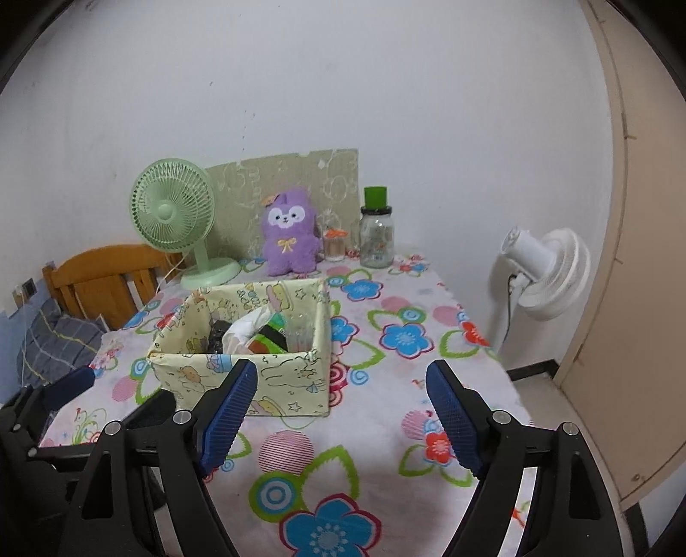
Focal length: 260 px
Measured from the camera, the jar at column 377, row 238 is 0.579 meters away.
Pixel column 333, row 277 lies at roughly 0.584 meters from the camera.
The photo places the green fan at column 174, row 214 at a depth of 0.449 meters.
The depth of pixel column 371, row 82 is 0.516 meters.
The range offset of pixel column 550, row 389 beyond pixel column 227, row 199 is 0.338 meters.
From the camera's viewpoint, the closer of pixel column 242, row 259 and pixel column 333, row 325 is pixel column 333, row 325.
